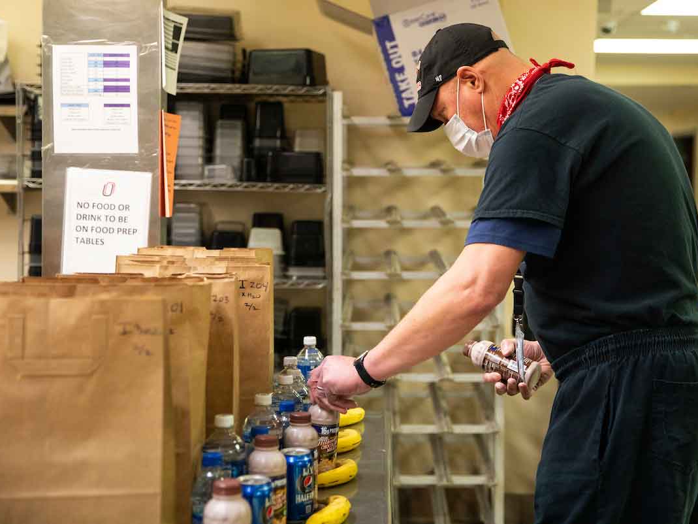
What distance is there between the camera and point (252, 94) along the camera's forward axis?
4137 mm

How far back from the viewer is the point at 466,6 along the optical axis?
372 centimetres

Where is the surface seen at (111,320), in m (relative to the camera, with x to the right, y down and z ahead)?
(-0.31, 0.08, 1.00)

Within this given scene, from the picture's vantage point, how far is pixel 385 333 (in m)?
4.31

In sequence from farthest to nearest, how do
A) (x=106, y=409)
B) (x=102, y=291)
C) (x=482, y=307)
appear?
1. (x=482, y=307)
2. (x=102, y=291)
3. (x=106, y=409)

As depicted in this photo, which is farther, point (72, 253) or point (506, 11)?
point (506, 11)

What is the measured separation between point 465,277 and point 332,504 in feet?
1.59

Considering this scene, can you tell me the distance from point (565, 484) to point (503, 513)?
2874 millimetres

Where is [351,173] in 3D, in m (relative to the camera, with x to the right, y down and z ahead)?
(0.01, -0.46, 3.98)

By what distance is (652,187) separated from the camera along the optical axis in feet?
4.84

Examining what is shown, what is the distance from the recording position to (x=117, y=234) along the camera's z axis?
93.2 inches

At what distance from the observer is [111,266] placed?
2.35 meters

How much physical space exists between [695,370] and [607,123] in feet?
1.64

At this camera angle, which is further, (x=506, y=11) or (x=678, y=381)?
(x=506, y=11)

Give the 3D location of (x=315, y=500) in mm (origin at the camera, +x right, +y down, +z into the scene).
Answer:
(-61, 438, 1410)

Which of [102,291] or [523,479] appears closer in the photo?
[102,291]

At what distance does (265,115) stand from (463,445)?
2170 millimetres

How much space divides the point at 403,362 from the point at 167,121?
1253 millimetres

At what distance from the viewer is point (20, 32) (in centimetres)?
437

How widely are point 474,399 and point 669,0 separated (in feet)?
8.39

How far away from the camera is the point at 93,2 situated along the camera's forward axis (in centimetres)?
233

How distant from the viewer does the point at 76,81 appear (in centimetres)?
232

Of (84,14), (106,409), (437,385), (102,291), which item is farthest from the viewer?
(437,385)
